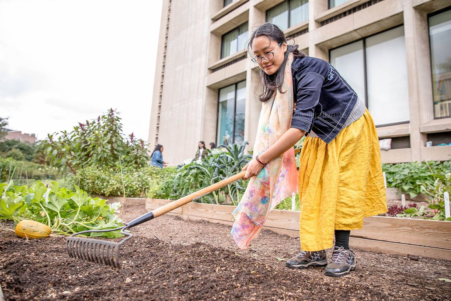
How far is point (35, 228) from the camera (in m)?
2.21
